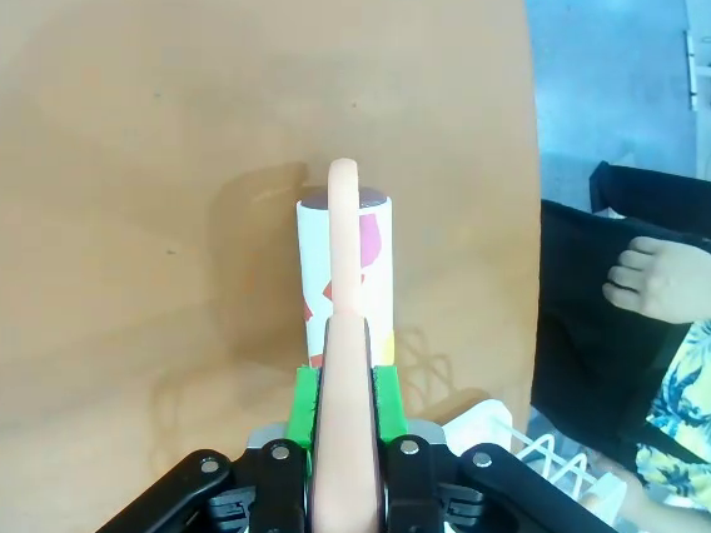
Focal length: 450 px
Operator: Note to self: check how much farther the point at [565, 265] is from the camera than the matte table at [105, 154].
(A) 1207 millimeters
(B) 264 millimeters
(C) 564 millimeters
(D) 123 millimeters
Robot: C
Operator: Of the point at [630, 208] and the cylindrical lint roller at [374, 285], which lies nearer to the camera?
(A) the cylindrical lint roller at [374, 285]
(B) the point at [630, 208]
Robot: A
Operator: Which of the point at [317, 220] or the point at [244, 503] is the shorter distance from the camera?
(A) the point at [317, 220]
(B) the point at [244, 503]
Robot: B
Operator: Tell me the distance between the camera and the point at [634, 422].
(A) 543 millimeters
(B) 1138 millimeters
Robot: A
Operator: Let me know whether the point at [696, 334] is farther from the camera than 800 millimeters.
(A) Yes
(B) No
Robot: B
Operator: camera to the point at [217, 23] distance pls
(A) 377 millimeters
(B) 181 millimeters
Robot: B
Operator: Roughly how far is the cylindrical lint roller at [374, 285] from the matte table at [105, 154] in the actual scene?
(A) 258 millimeters
(B) 130 millimeters
(C) 65 millimeters
Robot: B
